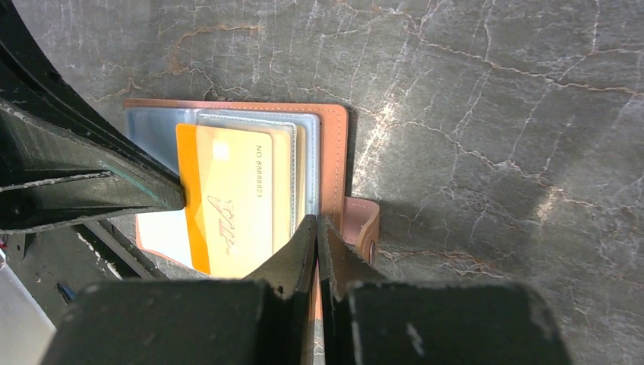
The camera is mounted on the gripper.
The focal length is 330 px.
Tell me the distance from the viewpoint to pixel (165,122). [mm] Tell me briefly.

The distance from the camera to pixel (165,122) is 187 millimeters.

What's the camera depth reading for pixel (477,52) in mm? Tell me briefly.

From where the picture was taken, pixel (477,52) is about 119 millimeters away.

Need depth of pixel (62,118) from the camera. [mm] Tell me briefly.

Pixel (62,118) is at a depth of 143 millimeters.

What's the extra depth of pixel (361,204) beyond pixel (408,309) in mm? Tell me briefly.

Along the optical axis, pixel (361,204) is offset behind pixel (408,309) by 115 millimeters.

